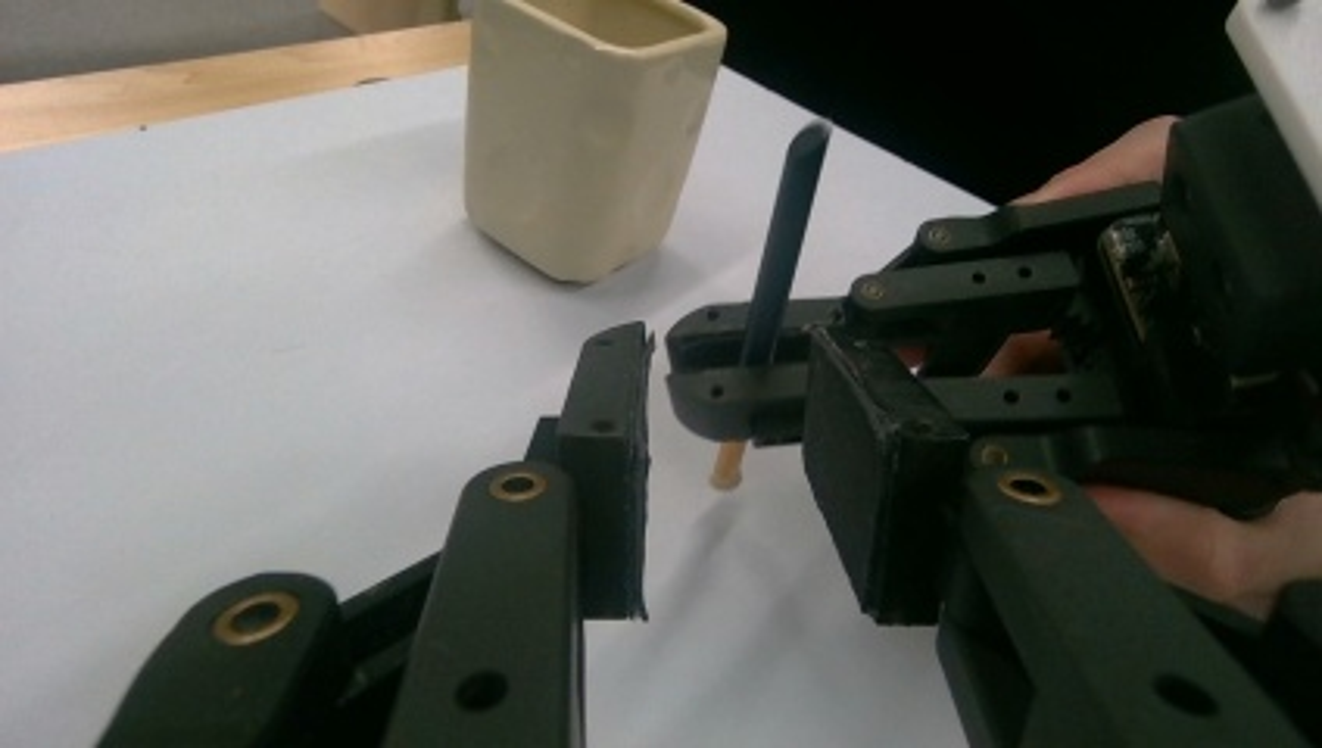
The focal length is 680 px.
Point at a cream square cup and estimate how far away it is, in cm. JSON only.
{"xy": [590, 70], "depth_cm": 23.6}
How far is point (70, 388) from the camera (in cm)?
21.3
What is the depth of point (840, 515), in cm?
9.0
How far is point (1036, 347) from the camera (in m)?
0.168
